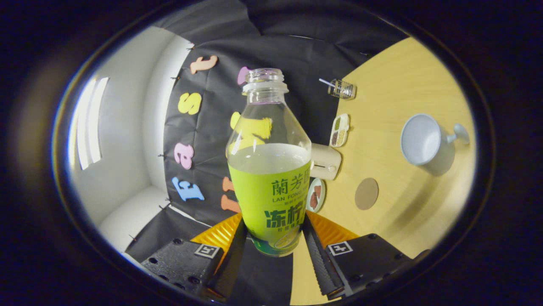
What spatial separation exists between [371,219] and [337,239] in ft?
0.93

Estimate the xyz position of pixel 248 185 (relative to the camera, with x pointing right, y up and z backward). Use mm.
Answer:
(-17, -21, -81)

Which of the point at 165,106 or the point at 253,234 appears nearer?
the point at 253,234

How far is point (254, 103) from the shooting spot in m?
0.09

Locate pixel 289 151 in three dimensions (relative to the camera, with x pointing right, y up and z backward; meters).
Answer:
(0.008, 0.003, -0.081)

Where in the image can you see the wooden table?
(398, 85)

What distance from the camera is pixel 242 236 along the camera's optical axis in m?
0.10

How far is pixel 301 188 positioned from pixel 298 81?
0.82 meters

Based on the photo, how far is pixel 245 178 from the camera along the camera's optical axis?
0.08 meters

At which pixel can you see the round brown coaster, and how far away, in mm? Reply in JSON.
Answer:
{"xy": [366, 194], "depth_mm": 316}

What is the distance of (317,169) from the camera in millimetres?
521

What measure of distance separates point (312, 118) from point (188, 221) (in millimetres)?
1446

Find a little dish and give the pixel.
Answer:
(316, 194)

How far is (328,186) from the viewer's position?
623 mm

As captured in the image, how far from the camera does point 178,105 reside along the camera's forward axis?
842 mm

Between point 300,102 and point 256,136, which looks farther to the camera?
point 300,102

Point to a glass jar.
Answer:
[342,89]

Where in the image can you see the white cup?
(421, 139)

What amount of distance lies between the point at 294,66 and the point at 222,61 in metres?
0.53

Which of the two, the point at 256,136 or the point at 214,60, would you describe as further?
the point at 214,60

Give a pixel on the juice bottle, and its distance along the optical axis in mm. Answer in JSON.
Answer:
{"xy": [269, 170], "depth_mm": 77}

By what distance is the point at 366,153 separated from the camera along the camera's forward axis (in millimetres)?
381

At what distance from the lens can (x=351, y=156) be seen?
18.85 inches
